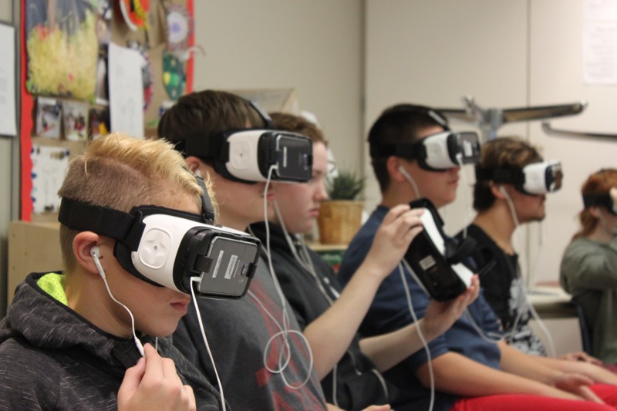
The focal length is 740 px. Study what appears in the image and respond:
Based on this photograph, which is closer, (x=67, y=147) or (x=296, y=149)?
(x=296, y=149)

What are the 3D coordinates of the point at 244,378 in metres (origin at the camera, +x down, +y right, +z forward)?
(0.31, -0.11, 1.31)

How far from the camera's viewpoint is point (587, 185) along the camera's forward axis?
3.07 meters

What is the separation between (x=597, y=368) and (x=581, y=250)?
0.67m

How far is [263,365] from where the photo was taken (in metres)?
1.34

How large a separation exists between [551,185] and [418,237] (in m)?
1.05

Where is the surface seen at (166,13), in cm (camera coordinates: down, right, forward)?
(-66, -49, 253)

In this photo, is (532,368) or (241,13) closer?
(532,368)

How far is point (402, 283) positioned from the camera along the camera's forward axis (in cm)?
195

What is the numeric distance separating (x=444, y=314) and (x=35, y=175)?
1.11 meters

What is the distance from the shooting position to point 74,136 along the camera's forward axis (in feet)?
6.73

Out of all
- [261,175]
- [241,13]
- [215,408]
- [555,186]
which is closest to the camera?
[215,408]

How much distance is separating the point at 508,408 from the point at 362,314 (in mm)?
521

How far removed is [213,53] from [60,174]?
54.0 inches

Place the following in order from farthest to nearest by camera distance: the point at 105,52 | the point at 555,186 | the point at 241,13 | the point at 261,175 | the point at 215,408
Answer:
the point at 241,13 → the point at 555,186 → the point at 105,52 → the point at 261,175 → the point at 215,408

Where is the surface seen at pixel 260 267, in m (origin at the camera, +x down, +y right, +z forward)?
(0.13, -0.10, 1.58)

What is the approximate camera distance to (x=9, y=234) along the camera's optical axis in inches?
71.5

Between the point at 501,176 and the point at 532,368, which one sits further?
the point at 501,176

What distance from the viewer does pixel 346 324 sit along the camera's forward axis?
5.16 ft

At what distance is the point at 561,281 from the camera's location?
3.11 m

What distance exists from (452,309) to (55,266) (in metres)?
0.93

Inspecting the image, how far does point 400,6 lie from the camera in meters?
4.05

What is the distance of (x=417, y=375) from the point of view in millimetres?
1939
